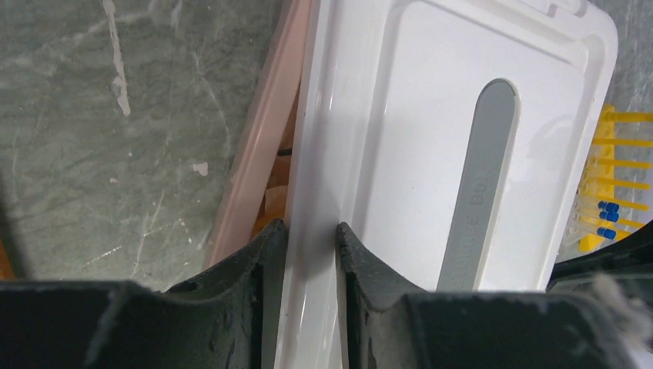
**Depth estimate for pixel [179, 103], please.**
25.6 centimeters.

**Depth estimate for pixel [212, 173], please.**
27.8 centimeters.

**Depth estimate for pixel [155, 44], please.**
24.1 centimeters.

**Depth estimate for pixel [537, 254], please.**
22.8 centimeters.

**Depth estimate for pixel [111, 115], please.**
23.8 centimeters.

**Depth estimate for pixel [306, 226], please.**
14.4 centimeters.

